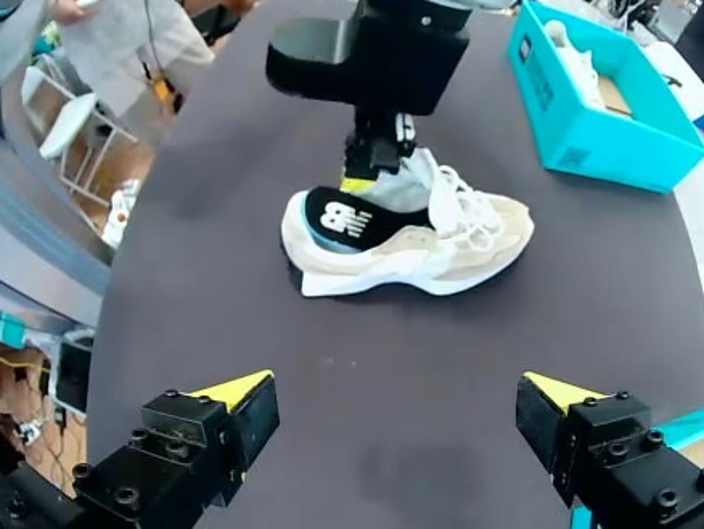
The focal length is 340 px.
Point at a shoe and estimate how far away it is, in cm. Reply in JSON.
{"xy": [352, 245], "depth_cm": 31.6}
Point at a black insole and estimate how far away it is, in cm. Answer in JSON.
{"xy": [338, 217], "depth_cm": 31.6}
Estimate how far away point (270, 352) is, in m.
0.35
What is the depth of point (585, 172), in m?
0.49
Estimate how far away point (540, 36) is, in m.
0.46
